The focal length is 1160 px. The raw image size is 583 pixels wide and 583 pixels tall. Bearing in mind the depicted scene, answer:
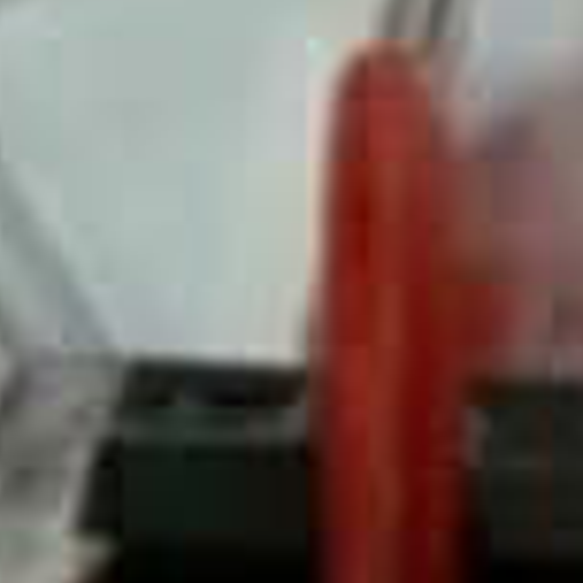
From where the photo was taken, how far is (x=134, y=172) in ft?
0.391

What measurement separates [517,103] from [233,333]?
0.032 metres

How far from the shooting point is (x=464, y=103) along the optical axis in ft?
0.296

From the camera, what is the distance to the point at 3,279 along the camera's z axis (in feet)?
0.435

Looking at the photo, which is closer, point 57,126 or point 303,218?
point 303,218

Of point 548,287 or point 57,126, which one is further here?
point 57,126

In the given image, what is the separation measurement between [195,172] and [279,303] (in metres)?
0.022

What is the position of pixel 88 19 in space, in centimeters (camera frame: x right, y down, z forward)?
(-2.0, -2.7, 11.8)

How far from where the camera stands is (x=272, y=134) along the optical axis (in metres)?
0.093

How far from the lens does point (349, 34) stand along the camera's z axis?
86mm

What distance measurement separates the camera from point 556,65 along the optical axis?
8.5cm

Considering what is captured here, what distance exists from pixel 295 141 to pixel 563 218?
22mm

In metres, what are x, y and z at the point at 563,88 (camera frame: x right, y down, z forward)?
(0.020, -0.015, 0.085)

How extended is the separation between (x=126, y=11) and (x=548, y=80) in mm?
47

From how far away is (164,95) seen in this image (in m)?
0.114

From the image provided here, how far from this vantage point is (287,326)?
9.7cm

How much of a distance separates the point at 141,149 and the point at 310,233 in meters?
0.031

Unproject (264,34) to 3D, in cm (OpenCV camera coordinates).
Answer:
(-0.2, -2.3, 10.2)

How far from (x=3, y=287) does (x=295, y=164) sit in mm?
53

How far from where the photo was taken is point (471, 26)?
0.289ft
